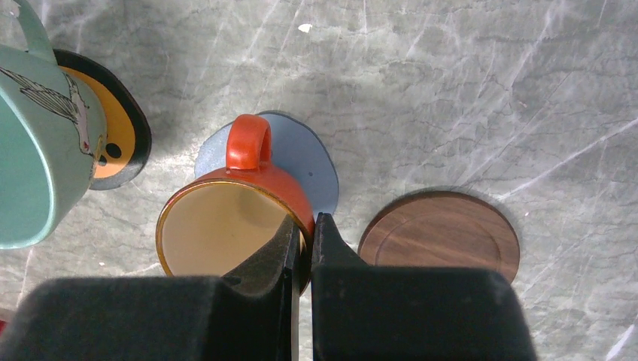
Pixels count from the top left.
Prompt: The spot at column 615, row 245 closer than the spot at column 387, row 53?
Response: no

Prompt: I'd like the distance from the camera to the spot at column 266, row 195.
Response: approx. 11.8 cm

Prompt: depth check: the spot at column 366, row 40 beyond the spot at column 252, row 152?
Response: yes

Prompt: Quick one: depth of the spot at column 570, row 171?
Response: approx. 16.3 cm

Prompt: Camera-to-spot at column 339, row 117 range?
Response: approx. 16.8 cm

